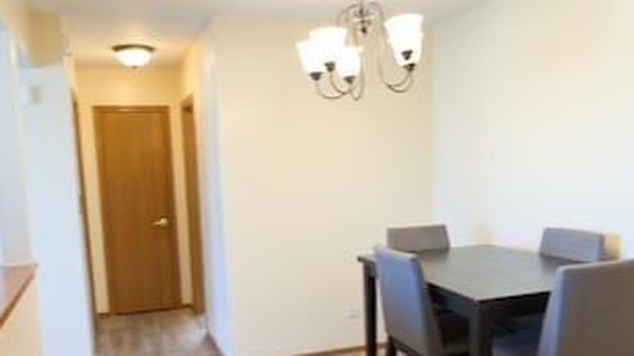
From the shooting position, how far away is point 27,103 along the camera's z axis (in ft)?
12.2

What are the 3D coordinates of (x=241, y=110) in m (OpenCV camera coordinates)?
(-0.51, -0.44, 4.05)

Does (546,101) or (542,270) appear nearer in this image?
(542,270)

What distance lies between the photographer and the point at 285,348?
13.8 ft

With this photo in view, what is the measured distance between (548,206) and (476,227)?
28.1 inches

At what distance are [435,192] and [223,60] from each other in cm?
184

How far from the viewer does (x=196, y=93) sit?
4757mm

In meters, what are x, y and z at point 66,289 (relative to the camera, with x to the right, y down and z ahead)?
(-1.65, 0.74, 3.83)

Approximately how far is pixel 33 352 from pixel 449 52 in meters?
3.26

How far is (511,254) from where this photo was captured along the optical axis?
3325 millimetres

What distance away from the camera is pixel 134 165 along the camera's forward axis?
5791 millimetres

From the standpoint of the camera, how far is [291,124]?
4179 millimetres

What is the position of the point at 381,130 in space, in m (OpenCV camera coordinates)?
(0.47, -0.33, 4.43)

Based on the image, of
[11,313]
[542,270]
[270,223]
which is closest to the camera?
[11,313]

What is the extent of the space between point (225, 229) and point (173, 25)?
1.44 meters

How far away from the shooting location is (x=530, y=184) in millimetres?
3582

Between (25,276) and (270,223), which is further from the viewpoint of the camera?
(270,223)

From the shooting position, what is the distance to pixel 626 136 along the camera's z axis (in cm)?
292

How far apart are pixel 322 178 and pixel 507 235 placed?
4.35 ft

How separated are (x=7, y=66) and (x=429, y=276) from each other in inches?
82.3

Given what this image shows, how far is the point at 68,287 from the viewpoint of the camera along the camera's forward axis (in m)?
3.84

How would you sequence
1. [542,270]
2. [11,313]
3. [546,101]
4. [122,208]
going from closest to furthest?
[11,313]
[542,270]
[546,101]
[122,208]

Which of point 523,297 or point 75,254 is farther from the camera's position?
point 75,254
